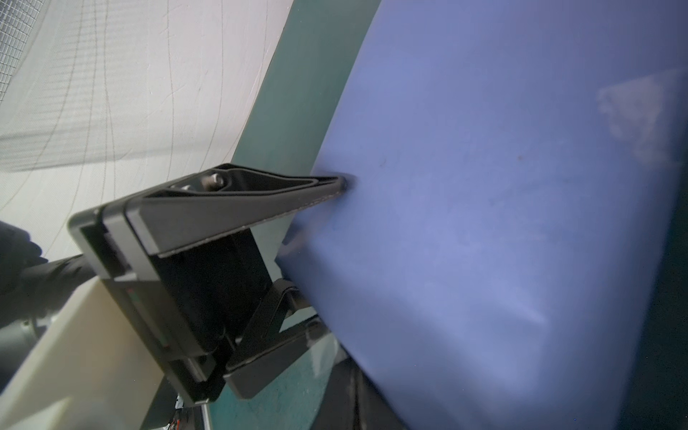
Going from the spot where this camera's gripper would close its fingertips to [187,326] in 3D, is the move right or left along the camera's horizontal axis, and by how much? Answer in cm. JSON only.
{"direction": "left", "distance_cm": 6.6}

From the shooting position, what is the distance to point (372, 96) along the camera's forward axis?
119 millimetres

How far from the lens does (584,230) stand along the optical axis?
5.2cm

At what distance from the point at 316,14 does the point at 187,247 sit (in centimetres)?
50.6

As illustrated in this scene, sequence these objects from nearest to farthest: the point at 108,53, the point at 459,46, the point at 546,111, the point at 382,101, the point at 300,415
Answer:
the point at 546,111, the point at 459,46, the point at 382,101, the point at 300,415, the point at 108,53

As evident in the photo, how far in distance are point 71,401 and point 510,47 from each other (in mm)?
161

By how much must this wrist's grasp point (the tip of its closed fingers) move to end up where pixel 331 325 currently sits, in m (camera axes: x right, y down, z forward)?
(-0.008, -0.006, 0.001)

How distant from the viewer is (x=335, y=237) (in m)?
0.106

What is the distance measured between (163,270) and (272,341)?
0.183 feet

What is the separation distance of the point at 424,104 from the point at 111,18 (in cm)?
64.8

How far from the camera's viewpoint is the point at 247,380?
4.30 inches

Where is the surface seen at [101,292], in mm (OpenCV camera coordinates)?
(-96, 30, 91)

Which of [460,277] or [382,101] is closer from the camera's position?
[460,277]

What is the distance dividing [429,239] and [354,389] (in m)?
0.048

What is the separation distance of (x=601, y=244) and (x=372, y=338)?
0.063m

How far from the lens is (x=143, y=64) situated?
0.475 m

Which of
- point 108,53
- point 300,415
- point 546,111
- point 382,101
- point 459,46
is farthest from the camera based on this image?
point 108,53

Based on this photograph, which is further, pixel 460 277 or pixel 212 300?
pixel 212 300

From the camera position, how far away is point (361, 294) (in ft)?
0.286

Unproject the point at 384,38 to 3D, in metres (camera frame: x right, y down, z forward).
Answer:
(0.016, -0.082, 0.125)

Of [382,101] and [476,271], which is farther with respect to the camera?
[382,101]

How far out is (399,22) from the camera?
0.387 feet

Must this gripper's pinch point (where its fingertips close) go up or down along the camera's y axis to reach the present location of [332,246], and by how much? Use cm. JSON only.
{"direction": "up", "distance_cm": 3.4}

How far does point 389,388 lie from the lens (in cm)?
7.2

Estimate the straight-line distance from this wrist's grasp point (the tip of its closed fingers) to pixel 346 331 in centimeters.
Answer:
1.0

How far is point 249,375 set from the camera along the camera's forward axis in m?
0.109

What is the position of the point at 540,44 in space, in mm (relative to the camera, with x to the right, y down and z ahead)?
(51, -41, 65)
